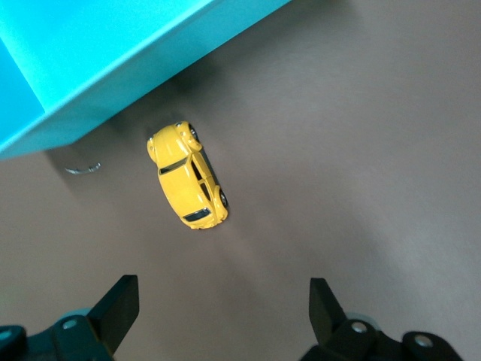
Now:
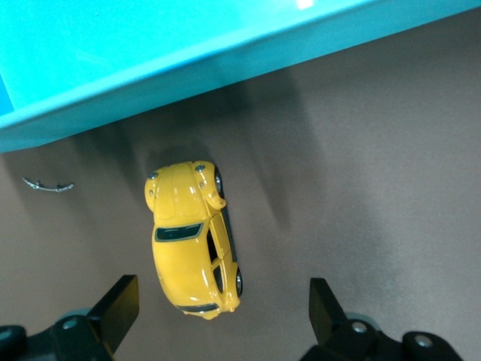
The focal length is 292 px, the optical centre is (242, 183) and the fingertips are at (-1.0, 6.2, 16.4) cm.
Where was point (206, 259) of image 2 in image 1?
[193, 177]
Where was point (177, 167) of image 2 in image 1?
[164, 128]
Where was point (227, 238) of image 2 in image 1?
[207, 168]
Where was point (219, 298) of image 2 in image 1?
[209, 204]
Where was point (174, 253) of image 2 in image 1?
[172, 178]
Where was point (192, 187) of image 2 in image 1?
[176, 137]
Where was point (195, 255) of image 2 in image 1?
[186, 175]
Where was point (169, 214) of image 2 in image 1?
[165, 158]
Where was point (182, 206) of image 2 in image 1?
[172, 150]
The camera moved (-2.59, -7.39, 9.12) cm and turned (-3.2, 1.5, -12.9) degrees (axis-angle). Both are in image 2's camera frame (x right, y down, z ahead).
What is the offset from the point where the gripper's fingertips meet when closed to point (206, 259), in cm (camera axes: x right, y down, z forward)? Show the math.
In image 1: (193, 177)
Lens distortion: small
Corrected for the turn = (193, 177) rotated by (3.2, -1.5, 12.9) degrees = (189, 149)
Shift in y = 149 − 259 = -110 px
Pixels from centre = 149 − 183 = -34 px
Depth = (focal length × move down − pixels from centre × move ahead) ÷ shift = (292 × (-7.39) − (-34) × 9.12) ÷ (-110) = (-2157.88 − (-310.08)) ÷ (-110) = -1847.8 ÷ (-110) = 16.8 cm
Right of the camera = (x − centre x) × depth ÷ focal length = (206 − 242) × 16.8 ÷ 292 = -2.1 cm
Down from the camera = (y − centre y) × depth ÷ focal length = (259 − 183) × 16.8 ÷ 292 = 4.4 cm
Offset = (right, down, depth) − fingertips = (-2.1, 4.4, 16.8) − (-1.0, 6.2, 16.4) = (-1.1, -1.8, 0.4) cm
Between the fingers? no
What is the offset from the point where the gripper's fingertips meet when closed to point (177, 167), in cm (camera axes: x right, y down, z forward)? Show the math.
In image 1: (164, 128)
Lens distortion: small
Corrected for the turn = (164, 128) rotated by (3.2, -1.5, 12.9) degrees = (171, 93)
Shift in y = 93 − 167 = -74 px
Pixels from centre = 93 − 183 = -90 px
Depth = (focal length × move down − pixels from centre × move ahead) ÷ shift = (292 × (-7.39) − (-90) × 9.12) ÷ (-74) = (-2157.88 − (-820.8)) ÷ (-74) = -1337.08 ÷ (-74) = 18.1 cm
Right of the camera = (x − centre x) × depth ÷ focal length = (177 − 242) × 18.1 ÷ 292 = -4.0 cm
Down from the camera = (y − centre y) × depth ÷ focal length = (167 − 183) × 18.1 ÷ 292 = -1.0 cm
Offset = (right, down, depth) − fingertips = (-4.0, -1.0, 18.1) − (-1.0, 6.2, 16.4) = (-3.0, -7.2, 1.7) cm
Between the fingers? no
